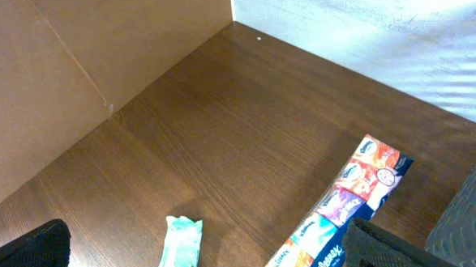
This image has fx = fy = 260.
Tell me the up/down offset of the pale green packet seen at (179, 260) relative to the end effector's line of sight in the wrist image.
Answer:
Go 25.3 centimeters down.
can u tell if the pale green packet seen at (179, 260) is left or right of gripper
Answer:
Going by the photo, left.
Estimate how much forward motion is left before the fingertips draw even with the pale green packet seen at (179, 260).
Answer:
19.4 centimeters.
